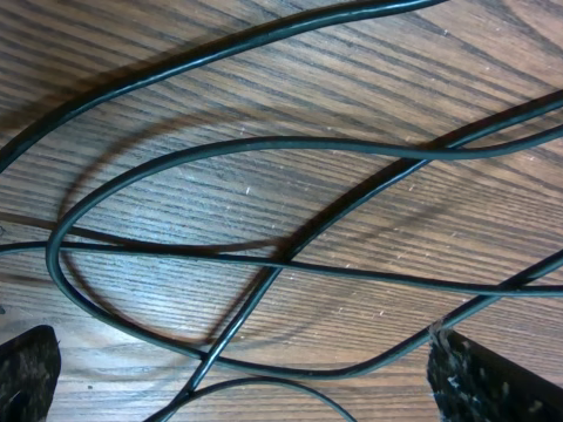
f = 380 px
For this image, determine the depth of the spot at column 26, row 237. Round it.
5 inches

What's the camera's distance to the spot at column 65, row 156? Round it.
5 inches

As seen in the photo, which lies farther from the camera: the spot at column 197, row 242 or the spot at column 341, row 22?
the spot at column 197, row 242

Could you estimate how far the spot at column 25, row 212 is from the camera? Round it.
5 inches

